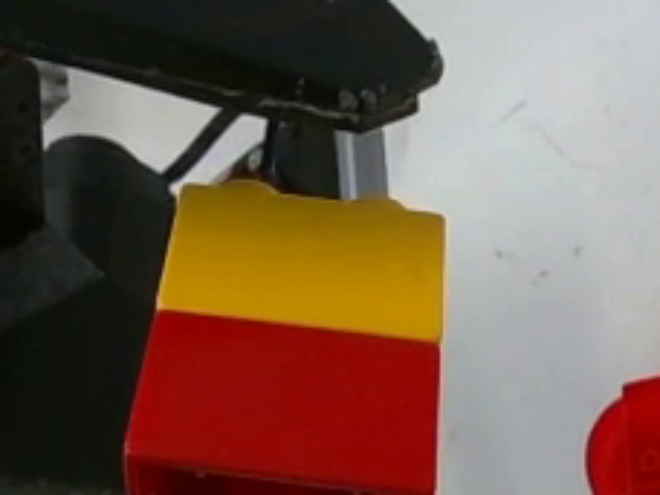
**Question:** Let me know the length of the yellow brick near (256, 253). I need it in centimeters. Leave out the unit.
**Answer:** 3.1

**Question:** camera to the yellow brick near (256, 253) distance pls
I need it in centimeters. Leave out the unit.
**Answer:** 12.7

